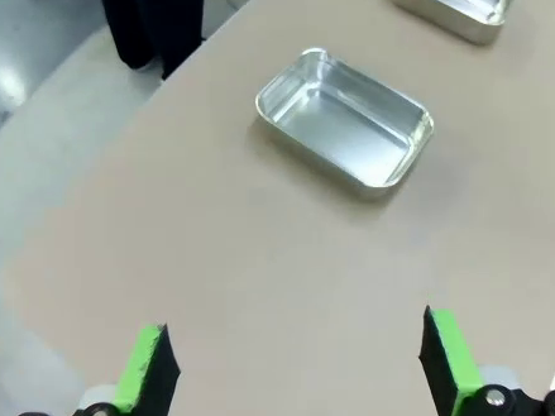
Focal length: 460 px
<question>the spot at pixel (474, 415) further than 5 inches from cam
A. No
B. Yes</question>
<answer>A</answer>
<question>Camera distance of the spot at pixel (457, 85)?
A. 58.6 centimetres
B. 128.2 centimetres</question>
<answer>A</answer>
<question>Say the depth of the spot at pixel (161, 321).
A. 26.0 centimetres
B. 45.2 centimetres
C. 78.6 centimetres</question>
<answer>B</answer>
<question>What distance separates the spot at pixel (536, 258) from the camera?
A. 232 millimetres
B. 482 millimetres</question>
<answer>B</answer>
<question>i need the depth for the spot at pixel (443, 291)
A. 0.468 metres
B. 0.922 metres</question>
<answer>A</answer>
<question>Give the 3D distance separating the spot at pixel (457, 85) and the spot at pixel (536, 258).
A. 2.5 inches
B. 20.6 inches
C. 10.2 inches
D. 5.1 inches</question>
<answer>C</answer>
